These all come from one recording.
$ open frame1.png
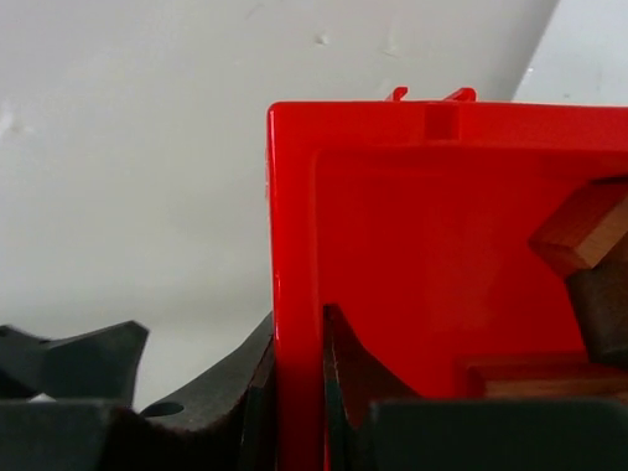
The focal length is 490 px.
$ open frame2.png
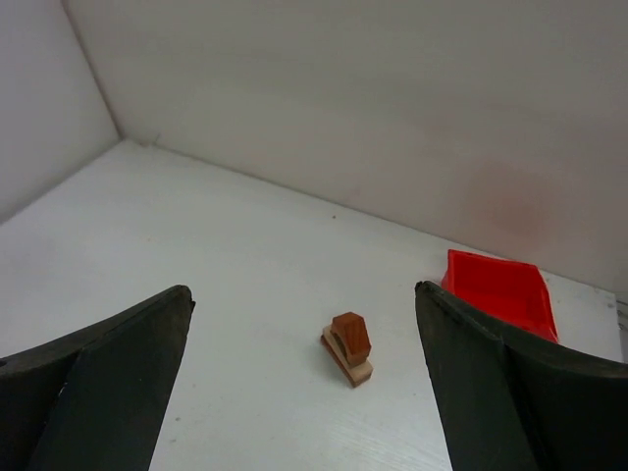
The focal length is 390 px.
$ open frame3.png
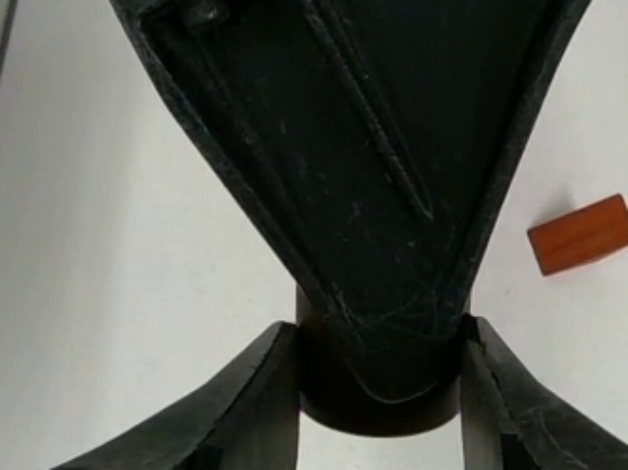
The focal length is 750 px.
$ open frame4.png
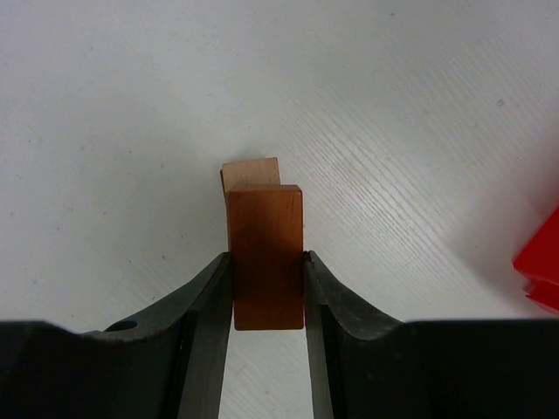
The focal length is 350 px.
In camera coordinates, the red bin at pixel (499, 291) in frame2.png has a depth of 641 millimeters.
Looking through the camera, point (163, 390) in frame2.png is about 122 millimeters away.
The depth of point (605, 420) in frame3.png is 401 millimeters.
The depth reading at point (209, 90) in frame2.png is 745 millimeters.
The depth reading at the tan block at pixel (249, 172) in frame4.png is 184 millimeters.
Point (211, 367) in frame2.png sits 556 millimeters from the camera.
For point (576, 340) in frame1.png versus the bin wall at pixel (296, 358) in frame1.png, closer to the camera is the bin wall at pixel (296, 358) in frame1.png.
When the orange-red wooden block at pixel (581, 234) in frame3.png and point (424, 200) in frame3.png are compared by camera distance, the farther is the orange-red wooden block at pixel (581, 234) in frame3.png.
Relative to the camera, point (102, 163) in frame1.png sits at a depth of 491 millimeters.
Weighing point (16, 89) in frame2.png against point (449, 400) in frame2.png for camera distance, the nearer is point (449, 400) in frame2.png.
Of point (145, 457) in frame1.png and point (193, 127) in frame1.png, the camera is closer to point (145, 457) in frame1.png.
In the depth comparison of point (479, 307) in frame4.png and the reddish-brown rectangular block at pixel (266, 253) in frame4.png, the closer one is the reddish-brown rectangular block at pixel (266, 253) in frame4.png.
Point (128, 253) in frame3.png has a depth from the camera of 375 millimeters.
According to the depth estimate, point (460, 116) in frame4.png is 211 millimeters from the camera.
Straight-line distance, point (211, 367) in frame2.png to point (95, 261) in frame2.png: 304 millimeters.
